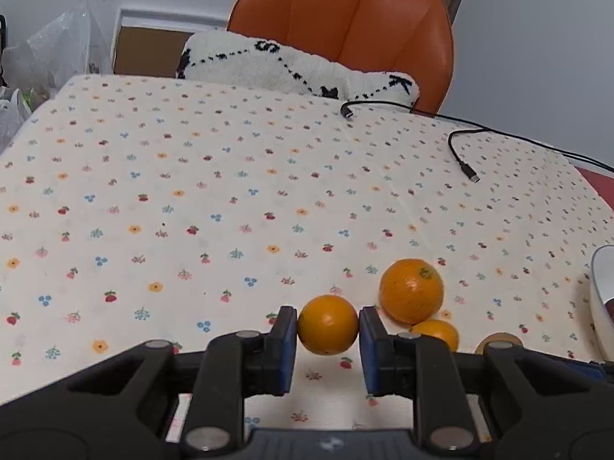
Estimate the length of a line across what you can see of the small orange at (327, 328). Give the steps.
Real span ≈ 2.2 cm
Opposite edges: (327, 294), (327, 355)
Span in the image = 355 − 294 = 61 px
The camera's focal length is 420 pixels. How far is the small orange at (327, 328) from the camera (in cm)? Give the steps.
Depth = focal length × real span / span in the image = 420 × 2.2 / 61 = 15.1 cm
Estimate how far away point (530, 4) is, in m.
1.232
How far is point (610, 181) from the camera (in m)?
0.637
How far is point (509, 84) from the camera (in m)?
1.358
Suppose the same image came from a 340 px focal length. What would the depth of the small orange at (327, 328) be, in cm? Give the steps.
Depth = focal length × real span / span in the image = 340 × 2.2 / 61 = 12.3 cm
